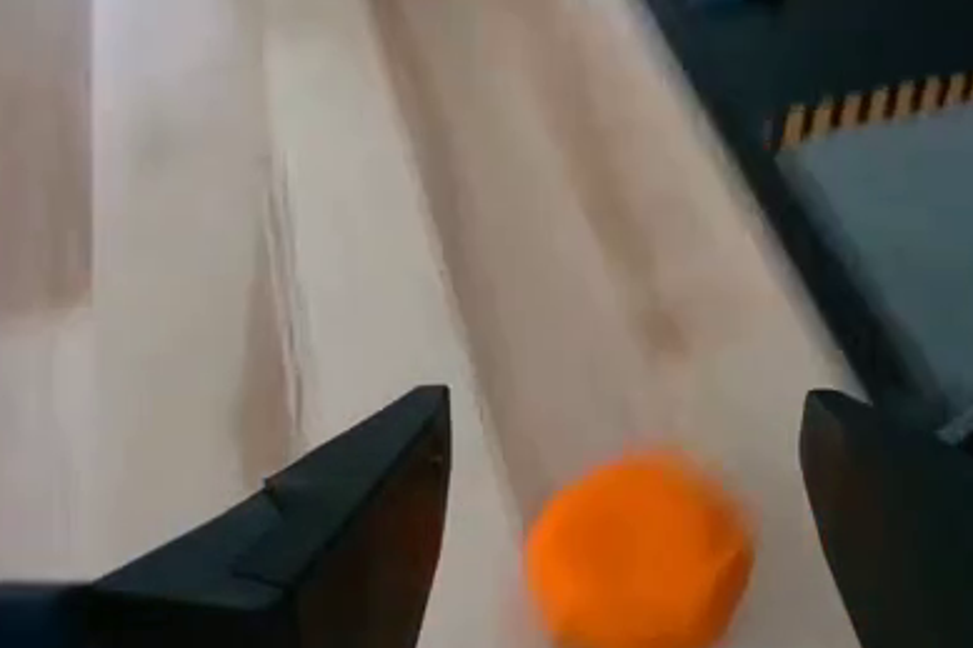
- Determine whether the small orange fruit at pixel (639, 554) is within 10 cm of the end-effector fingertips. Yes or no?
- yes
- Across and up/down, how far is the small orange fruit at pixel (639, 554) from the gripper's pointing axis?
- right by 0.3 cm and down by 4.6 cm
